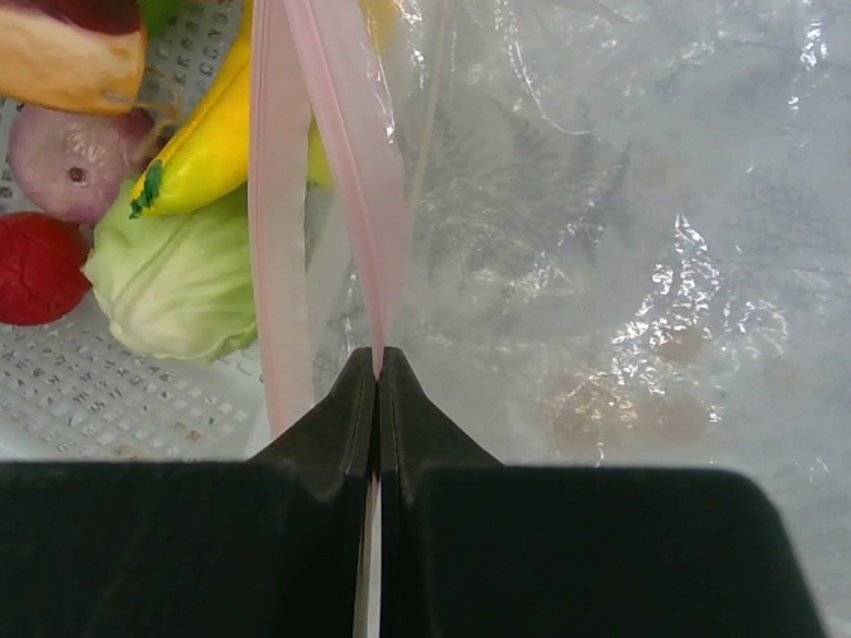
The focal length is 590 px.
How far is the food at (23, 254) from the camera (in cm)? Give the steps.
Actual span ≈ 6.1 cm
Endpoints: (23, 212), (23, 325)
Span in pixels = 325 - 212 = 113 px
Distance from the camera = focal length × actual span / span in pixels = 590 × 6.1 / 113 = 31.8 cm
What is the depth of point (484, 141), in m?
0.292
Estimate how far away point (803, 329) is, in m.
0.259
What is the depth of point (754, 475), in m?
0.272
